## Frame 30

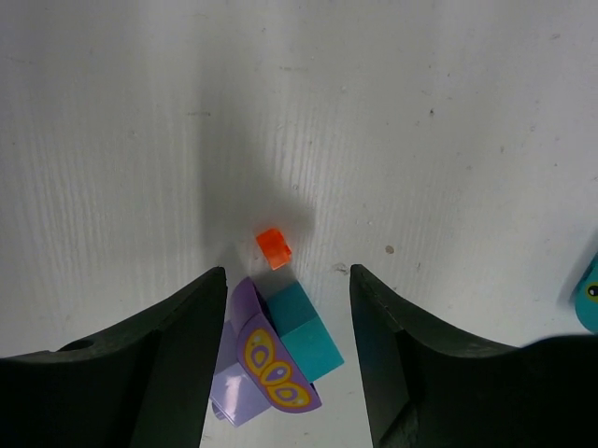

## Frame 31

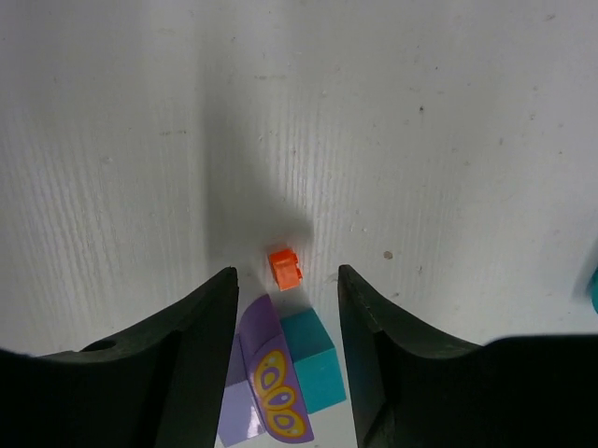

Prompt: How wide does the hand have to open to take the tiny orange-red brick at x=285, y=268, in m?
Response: 0.012 m.

